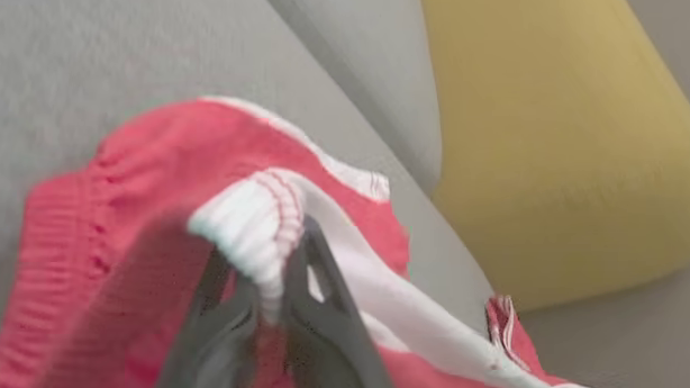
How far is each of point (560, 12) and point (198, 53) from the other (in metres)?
0.884

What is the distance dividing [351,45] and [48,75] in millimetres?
495

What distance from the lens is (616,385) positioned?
924 mm

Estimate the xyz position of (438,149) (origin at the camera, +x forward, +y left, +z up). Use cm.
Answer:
(84.5, -13.7, 6.7)

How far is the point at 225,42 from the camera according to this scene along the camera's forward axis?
0.309 metres

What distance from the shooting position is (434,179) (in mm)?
835

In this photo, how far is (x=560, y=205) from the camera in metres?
0.829

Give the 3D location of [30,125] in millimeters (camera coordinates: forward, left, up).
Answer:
(176, 108, 24)

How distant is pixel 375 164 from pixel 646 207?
0.521 meters

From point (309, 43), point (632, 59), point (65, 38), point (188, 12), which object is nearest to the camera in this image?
point (65, 38)

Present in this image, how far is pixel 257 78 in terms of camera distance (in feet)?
1.081

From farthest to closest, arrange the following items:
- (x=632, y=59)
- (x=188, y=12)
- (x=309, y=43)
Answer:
1. (x=632, y=59)
2. (x=309, y=43)
3. (x=188, y=12)

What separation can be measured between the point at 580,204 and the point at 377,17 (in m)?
0.388

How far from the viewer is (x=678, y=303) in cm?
95.3

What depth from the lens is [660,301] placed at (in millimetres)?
965

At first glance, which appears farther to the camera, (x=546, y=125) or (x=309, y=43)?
(x=546, y=125)

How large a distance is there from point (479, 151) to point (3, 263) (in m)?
0.828

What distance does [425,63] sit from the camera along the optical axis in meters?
0.913

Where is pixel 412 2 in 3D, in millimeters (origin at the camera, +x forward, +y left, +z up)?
(969, -115, 330)

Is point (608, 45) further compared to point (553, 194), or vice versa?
point (608, 45)

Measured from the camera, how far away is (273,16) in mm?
408

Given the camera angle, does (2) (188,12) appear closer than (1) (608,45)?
Yes

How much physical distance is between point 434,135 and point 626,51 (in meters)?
0.348
